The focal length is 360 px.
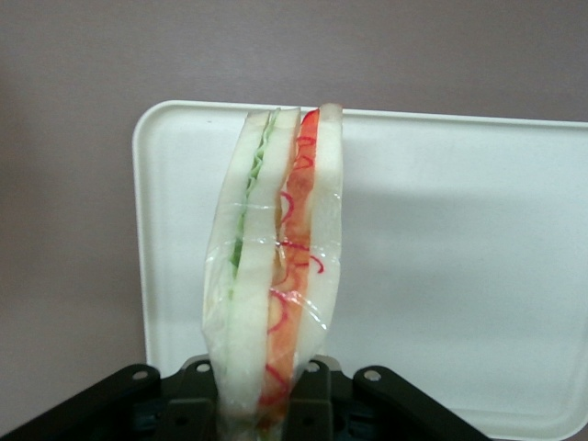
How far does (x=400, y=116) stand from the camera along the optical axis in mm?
250

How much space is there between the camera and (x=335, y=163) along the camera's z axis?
0.151m

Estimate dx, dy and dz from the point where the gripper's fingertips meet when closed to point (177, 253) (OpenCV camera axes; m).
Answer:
(-0.084, -0.030, 0.126)

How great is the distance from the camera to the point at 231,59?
0.251 metres

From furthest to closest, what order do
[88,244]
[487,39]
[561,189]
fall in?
1. [88,244]
2. [561,189]
3. [487,39]

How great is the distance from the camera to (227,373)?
110 mm

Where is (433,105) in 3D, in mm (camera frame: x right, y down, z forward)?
(97, -85, 252)

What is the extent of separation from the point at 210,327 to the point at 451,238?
0.713ft

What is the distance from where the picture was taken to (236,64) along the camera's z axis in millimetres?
252

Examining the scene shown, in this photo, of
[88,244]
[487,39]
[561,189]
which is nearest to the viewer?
[487,39]

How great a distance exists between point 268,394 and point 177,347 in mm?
233

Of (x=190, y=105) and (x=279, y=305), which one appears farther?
(x=190, y=105)

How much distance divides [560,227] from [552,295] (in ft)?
0.185

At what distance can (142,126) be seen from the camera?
0.259 m

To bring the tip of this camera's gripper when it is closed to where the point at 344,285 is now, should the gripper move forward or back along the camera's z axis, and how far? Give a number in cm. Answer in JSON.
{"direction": "forward", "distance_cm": 12.5}

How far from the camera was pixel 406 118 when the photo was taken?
0.254 metres

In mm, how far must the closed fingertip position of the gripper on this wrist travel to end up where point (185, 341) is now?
176

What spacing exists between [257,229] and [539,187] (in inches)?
9.27

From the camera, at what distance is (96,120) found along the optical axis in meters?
0.267

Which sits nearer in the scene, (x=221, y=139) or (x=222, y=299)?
(x=222, y=299)

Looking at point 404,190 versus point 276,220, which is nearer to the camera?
point 276,220

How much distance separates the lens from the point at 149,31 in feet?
0.818

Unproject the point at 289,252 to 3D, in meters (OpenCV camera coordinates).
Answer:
(-0.002, 0.009, 0.126)

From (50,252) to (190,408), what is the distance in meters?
0.273

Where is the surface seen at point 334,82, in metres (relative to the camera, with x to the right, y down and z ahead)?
(0.027, -0.101, 0.251)

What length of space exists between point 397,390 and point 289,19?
237 millimetres

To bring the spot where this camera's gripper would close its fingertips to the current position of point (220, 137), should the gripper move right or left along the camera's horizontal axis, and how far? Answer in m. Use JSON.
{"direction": "left", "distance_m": 0.045}
